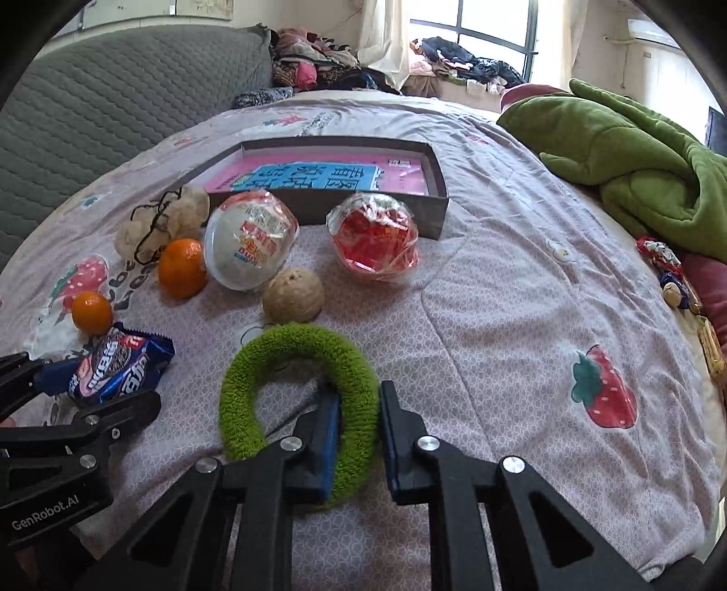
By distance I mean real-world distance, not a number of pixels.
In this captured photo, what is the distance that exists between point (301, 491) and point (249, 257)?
116 millimetres

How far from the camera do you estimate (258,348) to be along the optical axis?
0.392 feet

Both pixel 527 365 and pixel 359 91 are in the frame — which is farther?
pixel 359 91

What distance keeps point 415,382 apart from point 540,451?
0.076 meters

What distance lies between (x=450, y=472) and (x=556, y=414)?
0.097 meters

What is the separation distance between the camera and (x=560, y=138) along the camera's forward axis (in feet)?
1.453

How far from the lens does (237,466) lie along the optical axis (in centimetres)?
7.1

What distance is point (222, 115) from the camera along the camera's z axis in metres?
0.714

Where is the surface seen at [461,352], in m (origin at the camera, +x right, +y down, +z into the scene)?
(0.053, 0.018, 0.140)

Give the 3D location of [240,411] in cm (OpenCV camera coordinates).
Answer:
(-5.1, 4.0, 10.6)

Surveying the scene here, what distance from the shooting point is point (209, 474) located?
2.38 inches

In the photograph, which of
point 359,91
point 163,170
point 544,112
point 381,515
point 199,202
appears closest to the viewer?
point 381,515

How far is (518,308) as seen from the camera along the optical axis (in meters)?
0.164

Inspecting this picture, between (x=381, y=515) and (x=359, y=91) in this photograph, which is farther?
(x=359, y=91)

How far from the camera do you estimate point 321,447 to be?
0.256ft

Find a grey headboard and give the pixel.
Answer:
(113, 100)

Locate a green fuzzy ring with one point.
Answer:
(299,395)

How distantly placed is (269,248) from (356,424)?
0.103 metres

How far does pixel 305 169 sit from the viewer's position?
0.314m

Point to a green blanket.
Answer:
[636, 159]
